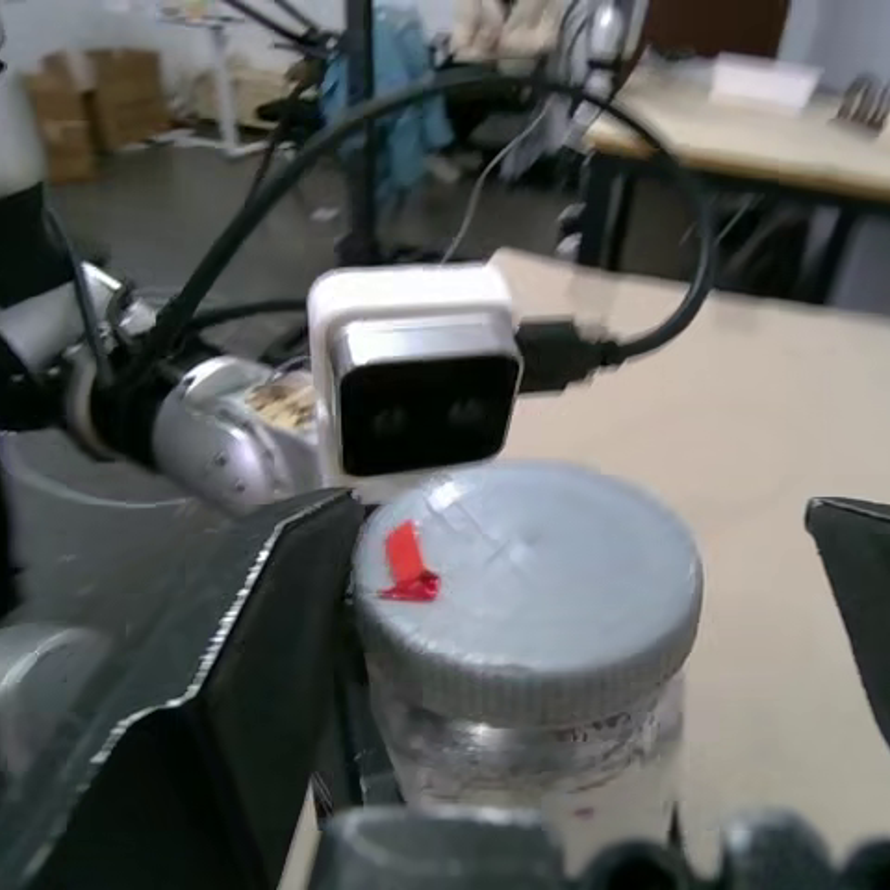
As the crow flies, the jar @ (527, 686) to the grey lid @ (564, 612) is 0.010 metres.
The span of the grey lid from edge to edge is 0.043 metres.
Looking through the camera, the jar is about 0.080 metres away.
